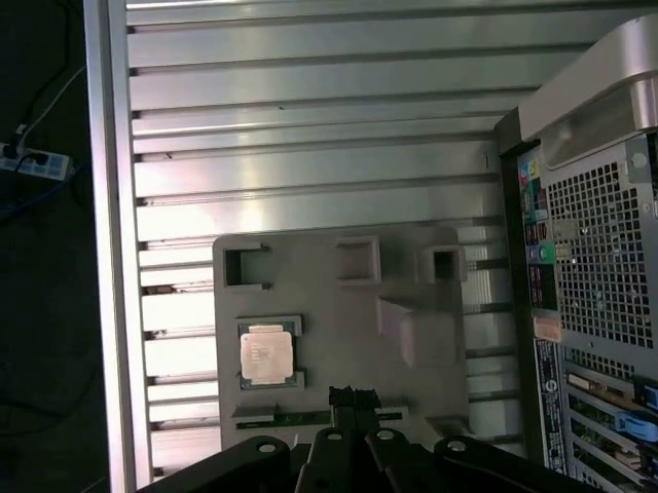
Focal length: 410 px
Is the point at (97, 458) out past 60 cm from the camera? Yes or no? Yes.
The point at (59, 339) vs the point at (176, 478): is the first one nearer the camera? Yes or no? No.
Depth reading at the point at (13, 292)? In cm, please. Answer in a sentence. That's 114.5 cm.
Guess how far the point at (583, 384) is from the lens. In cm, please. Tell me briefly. About 30.9 cm.
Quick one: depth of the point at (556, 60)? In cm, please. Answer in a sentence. It's 37.8 cm away.
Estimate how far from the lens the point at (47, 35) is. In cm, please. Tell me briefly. 119.5 cm.
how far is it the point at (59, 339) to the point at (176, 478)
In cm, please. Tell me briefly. approx 130.3 cm
